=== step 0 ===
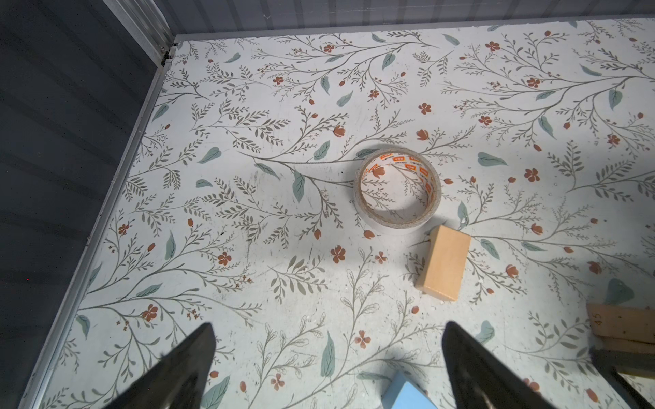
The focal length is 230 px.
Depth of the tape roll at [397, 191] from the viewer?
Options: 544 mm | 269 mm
269 mm
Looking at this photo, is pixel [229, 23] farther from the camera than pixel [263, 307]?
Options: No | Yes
Yes
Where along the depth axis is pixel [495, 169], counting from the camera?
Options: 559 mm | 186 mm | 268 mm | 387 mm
268 mm
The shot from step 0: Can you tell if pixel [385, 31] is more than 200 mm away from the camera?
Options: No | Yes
Yes
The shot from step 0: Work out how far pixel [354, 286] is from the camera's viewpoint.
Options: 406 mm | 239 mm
239 mm
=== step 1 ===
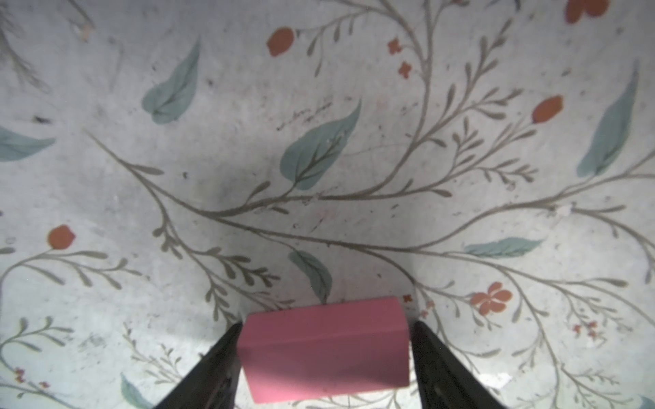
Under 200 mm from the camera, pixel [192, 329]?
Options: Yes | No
Yes
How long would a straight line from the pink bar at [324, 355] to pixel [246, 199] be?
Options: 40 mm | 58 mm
58 mm
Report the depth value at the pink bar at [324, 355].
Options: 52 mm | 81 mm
81 mm
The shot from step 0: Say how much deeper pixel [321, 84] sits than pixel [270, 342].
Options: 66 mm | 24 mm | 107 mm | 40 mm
107 mm
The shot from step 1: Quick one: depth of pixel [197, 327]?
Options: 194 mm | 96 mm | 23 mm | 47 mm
96 mm
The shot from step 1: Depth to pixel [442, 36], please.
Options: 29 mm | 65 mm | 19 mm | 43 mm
65 mm
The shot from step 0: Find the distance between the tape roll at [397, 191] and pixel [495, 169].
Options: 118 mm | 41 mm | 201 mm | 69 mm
118 mm
